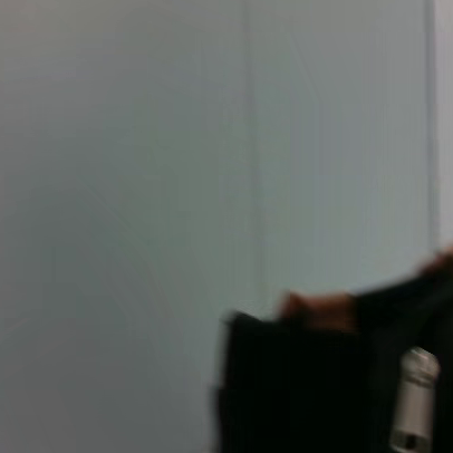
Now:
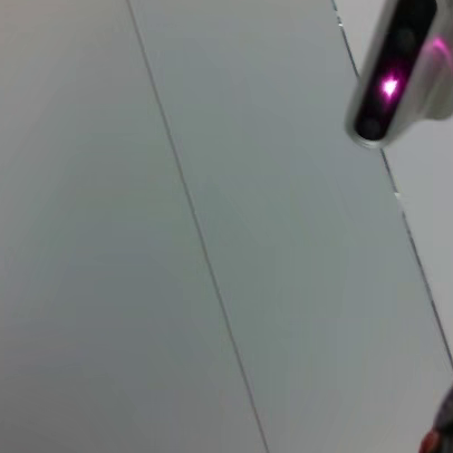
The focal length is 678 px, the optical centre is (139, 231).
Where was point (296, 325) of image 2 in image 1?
[317, 188]
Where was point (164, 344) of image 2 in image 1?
[201, 177]
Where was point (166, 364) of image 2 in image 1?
[199, 195]
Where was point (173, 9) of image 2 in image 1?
out of view
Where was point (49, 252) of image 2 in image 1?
[118, 68]
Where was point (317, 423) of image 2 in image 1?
[314, 277]
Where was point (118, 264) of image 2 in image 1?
[176, 95]
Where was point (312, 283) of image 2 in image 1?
[340, 154]
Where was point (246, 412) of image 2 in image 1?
[257, 252]
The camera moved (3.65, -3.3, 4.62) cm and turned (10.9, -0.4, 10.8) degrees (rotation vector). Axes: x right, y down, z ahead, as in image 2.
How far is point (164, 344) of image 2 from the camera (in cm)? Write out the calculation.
Match in image 1: (201, 177)
Lens distortion: small
With the camera's turn undone = (201, 177) rotated by (-10.9, 0.4, -10.8) degrees = (207, 294)
Parallax in y = 294 - 344 = -50 px
Pixels from centre = 294 - 231 = 63 px
Depth = (focal length * move down - pixels from centre * move ahead) / parallax = (678 * (-3.3) - 63 * 4.62) / (-50) = (-2237.4 - 291.06) / (-50) = -2528.46 / (-50) = 50.6 cm
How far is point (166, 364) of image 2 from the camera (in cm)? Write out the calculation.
Match in image 1: (199, 195)
Lens distortion: small
With the camera's turn undone = (199, 195) rotated by (-10.9, 0.4, -10.8) degrees = (209, 313)
Parallax in y = 313 - 364 = -51 px
Pixels from centre = 313 - 231 = 82 px
Depth = (focal length * move down - pixels from centre * move ahead) / parallax = (678 * (-3.3) - 82 * 4.62) / (-51) = (-2237.4 - 378.84) / (-51) = -2616.24 / (-51) = 51.3 cm
